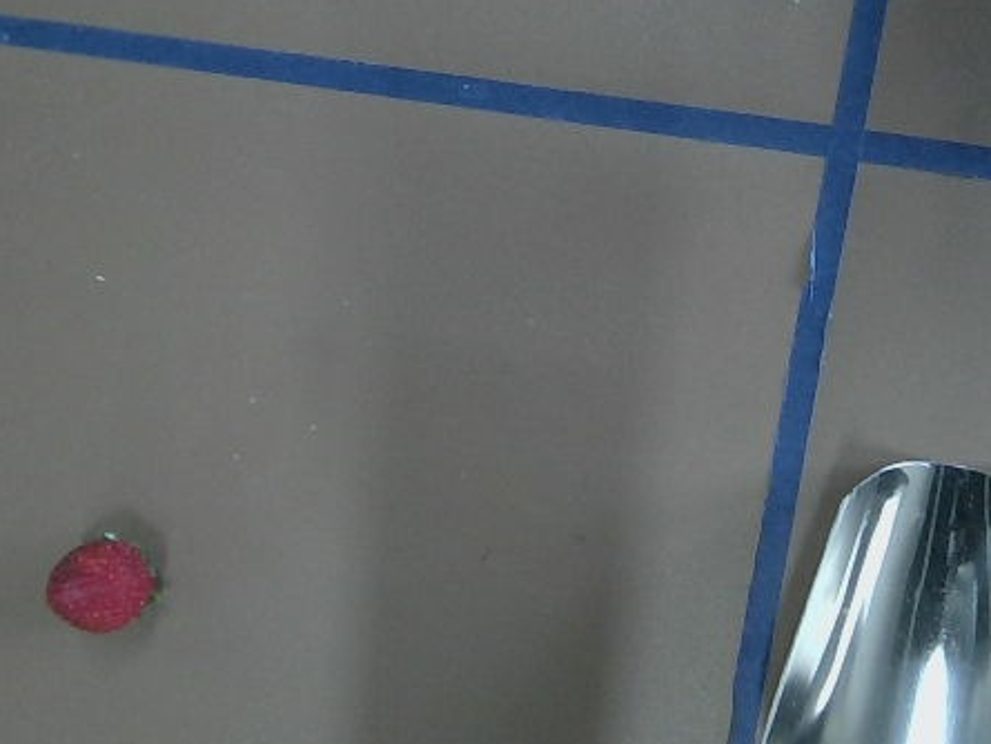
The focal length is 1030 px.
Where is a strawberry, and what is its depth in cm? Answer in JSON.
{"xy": [101, 591], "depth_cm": 33.1}
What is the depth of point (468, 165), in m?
0.333
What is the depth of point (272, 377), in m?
0.346
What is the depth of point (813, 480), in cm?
32.5
